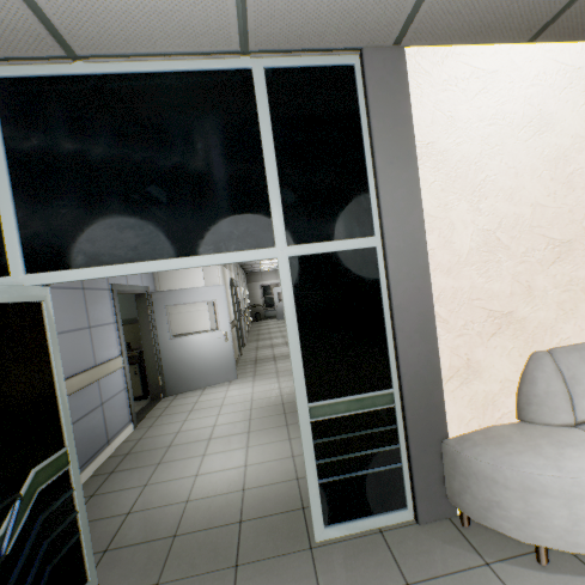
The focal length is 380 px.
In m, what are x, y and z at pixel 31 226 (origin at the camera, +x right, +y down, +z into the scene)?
(-1.58, -0.40, 2.51)

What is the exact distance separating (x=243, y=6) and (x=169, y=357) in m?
6.48

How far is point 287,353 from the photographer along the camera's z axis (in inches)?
428

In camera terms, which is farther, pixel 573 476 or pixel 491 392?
pixel 491 392

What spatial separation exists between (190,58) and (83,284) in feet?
11.3

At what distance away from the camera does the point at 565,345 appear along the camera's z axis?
106 inches

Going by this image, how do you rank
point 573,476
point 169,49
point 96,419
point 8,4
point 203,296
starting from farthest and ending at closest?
point 203,296 → point 96,419 → point 169,49 → point 8,4 → point 573,476

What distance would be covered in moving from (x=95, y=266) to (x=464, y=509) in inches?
112

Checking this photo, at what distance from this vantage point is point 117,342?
582cm

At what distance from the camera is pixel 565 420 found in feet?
7.84

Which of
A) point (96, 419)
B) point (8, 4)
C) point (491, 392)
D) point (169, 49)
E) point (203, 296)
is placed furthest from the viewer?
point (203, 296)

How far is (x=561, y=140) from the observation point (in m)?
2.71

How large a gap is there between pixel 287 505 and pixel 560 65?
399 centimetres

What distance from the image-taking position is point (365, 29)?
238cm

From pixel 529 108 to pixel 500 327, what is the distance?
5.26 feet

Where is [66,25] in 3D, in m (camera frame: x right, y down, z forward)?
(-1.18, -1.40, 2.19)

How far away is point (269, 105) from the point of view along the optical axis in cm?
262

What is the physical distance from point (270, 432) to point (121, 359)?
8.12ft

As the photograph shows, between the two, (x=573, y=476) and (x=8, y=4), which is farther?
(x=8, y=4)

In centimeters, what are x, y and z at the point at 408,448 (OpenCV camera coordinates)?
(82, 110, 259)

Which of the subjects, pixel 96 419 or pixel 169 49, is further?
pixel 96 419

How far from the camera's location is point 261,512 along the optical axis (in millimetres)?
3082

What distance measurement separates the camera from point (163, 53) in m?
2.47
